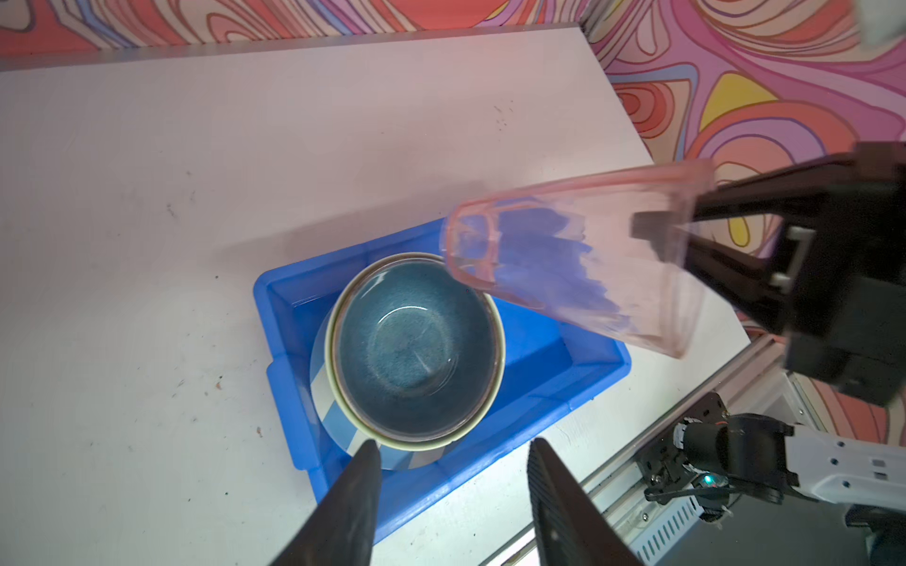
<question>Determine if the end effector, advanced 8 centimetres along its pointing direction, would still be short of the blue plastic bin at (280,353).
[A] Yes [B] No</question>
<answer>A</answer>
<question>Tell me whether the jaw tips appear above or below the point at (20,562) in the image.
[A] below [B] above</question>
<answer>B</answer>
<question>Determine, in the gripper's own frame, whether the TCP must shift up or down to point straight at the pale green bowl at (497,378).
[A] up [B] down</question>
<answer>B</answer>
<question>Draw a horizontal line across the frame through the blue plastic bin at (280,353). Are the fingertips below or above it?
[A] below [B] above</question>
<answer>A</answer>
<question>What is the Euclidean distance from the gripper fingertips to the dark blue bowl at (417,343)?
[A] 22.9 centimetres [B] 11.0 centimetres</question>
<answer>A</answer>
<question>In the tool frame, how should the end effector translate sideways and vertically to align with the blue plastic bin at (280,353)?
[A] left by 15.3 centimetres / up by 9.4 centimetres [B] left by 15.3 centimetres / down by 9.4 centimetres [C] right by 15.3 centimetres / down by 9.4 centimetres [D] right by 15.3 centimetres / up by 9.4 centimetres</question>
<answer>B</answer>
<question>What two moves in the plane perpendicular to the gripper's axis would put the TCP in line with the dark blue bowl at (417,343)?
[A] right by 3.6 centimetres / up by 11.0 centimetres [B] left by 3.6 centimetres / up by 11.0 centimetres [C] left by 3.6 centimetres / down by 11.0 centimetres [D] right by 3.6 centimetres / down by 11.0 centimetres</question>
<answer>C</answer>
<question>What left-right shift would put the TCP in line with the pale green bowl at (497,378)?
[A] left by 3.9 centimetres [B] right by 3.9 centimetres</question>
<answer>B</answer>
